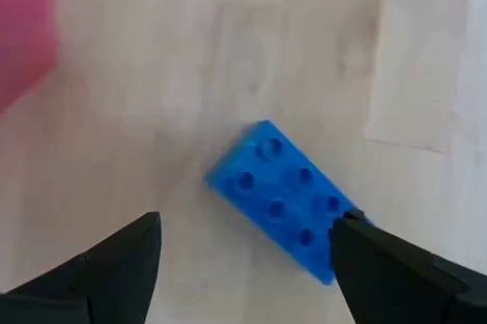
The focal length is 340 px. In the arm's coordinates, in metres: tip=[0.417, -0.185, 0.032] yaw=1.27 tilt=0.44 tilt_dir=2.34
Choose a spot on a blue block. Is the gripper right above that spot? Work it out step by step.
Blue block: pixel (285, 203)
Where the gripper would land: (218, 213)
Gap right in the image ≈ 0.020 m
Gap up in the image ≈ 0.005 m
Image right, in the arm's axes = (cos(yaw), sin(yaw)) = (cos(1.27), sin(1.27)) = (0.296, 0.955)
Image up, in the arm's axes = (-sin(yaw), cos(yaw)) = (-0.955, 0.296)
Move = gap right * image right + gap up * image up = 0.020 * (0.296, 0.955) + 0.005 * (-0.955, 0.296) = (0.001, 0.021) m
Goal = tip + move = (0.417, -0.185) + (0.001, 0.021) = (0.418, -0.164) m
Distance to move = sqrt(0.001^2 + 0.021^2) = 0.021 m
Lined up (within 0.02 m)? 0.021 >= 0.02, so no
